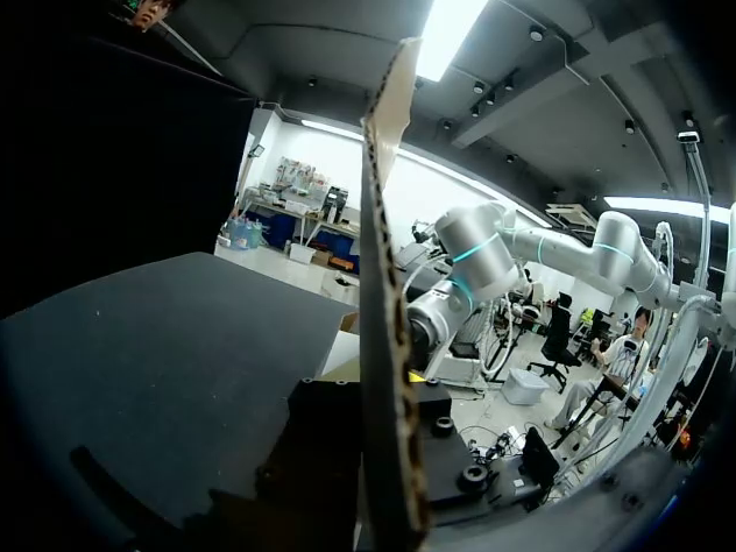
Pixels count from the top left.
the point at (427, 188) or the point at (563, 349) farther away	point at (427, 188)
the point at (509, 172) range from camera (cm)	417
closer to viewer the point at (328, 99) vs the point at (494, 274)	point at (494, 274)
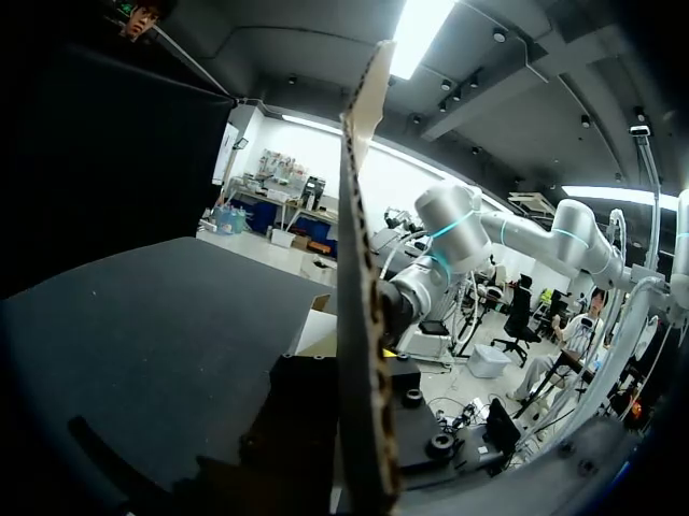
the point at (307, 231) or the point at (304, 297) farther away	point at (307, 231)
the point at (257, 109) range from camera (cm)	404
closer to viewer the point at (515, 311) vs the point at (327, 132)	point at (515, 311)
